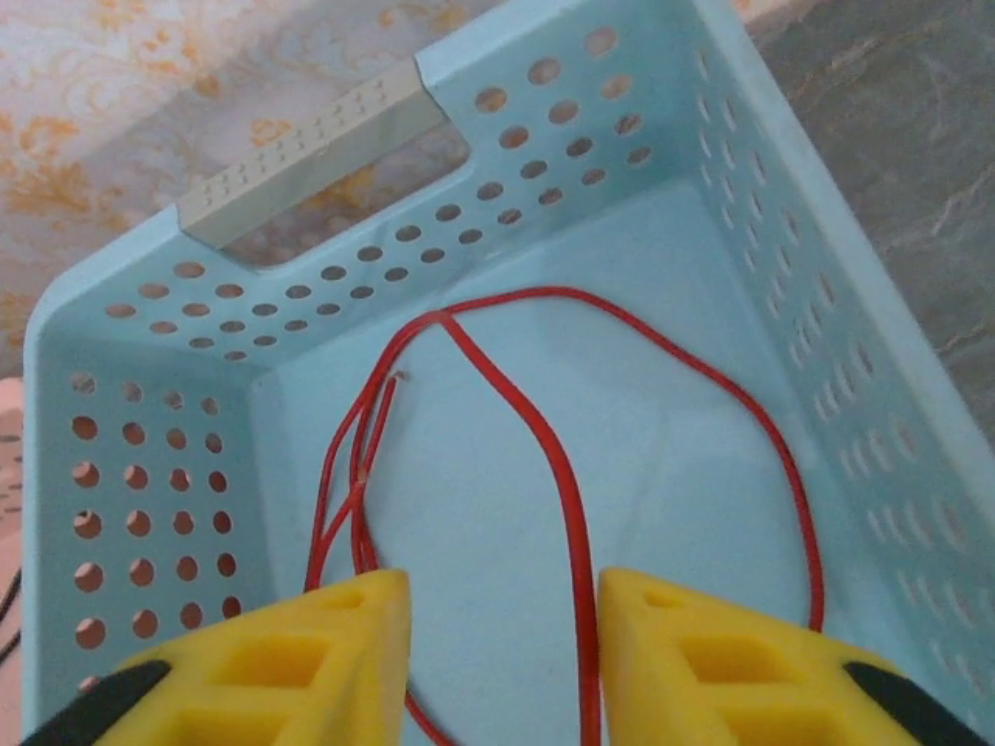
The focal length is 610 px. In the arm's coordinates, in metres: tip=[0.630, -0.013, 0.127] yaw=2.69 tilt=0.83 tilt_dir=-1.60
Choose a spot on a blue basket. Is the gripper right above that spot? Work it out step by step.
Blue basket: pixel (188, 400)
Where the gripper would land: (638, 571)
Gap right in the image ≈ -0.151 m
Gap up in the image ≈ 0.058 m
Image right, in the arm's axes = (cos(yaw), sin(yaw)) = (cos(2.69), sin(2.69)) = (-0.900, 0.436)
Image up, in the arm's axes = (-sin(yaw), cos(yaw)) = (-0.436, -0.900)
Move = gap right × image right + gap up × image up = -0.151 × (-0.900, 0.436) + 0.058 × (-0.436, -0.900) = (0.111, -0.118) m
Goal = tip + move = (0.630, -0.013) + (0.111, -0.118) = (0.741, -0.131) m
Distance to move = √(0.111² + (-0.118)²) = 0.162 m
Lined up (within 0.02 m)? 0.162 ≥ 0.02, so no
